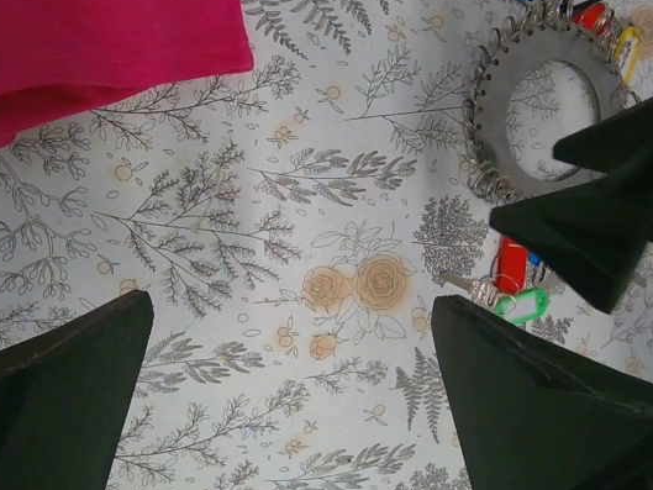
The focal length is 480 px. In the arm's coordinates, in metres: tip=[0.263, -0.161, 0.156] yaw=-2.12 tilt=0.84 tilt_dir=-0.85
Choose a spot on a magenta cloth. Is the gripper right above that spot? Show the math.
Magenta cloth: at (31, 33)
Where the gripper would land: (215, 254)
Gap right in the picture ≈ -0.090 m
Gap up in the picture ≈ 0.108 m
Picture right, in the arm's axes = (cos(yaw), sin(yaw)) = (cos(-2.12), sin(-2.12)) = (-0.522, -0.853)
Picture up, in the arm's axes = (-sin(yaw), cos(yaw)) = (0.853, -0.522)
Move = gap right × picture right + gap up × picture up = -0.090 × (-0.522, -0.853) + 0.108 × (0.853, -0.522) = (0.139, 0.020) m
Target = tip + move = (0.263, -0.161) + (0.139, 0.020) = (0.402, -0.141) m
Distance to move = √(0.139² + 0.020²) = 0.140 m
Lined up (within 0.02 m)? 0.140 ≥ 0.02, so no
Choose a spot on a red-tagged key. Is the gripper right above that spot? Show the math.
Red-tagged key: at (514, 257)
Where the gripper would land: (215, 254)
Gap right in the picture ≈ 0.214 m
Gap up in the picture ≈ -0.009 m
Picture right, in the arm's axes = (cos(yaw), sin(yaw)) = (cos(-2.12), sin(-2.12)) = (-0.522, -0.853)
Picture up, in the arm's axes = (-sin(yaw), cos(yaw)) = (0.853, -0.522)
Move = gap right × picture right + gap up × picture up = 0.214 × (-0.522, -0.853) + (-0.009) × (0.853, -0.522) = (-0.119, -0.178) m
Target = tip + move = (0.263, -0.161) + (-0.119, -0.178) = (0.144, -0.339) m
Distance to move = √((-0.119)² + (-0.178)²) = 0.214 m
Lined up (within 0.02 m)? 0.214 ≥ 0.02, so no
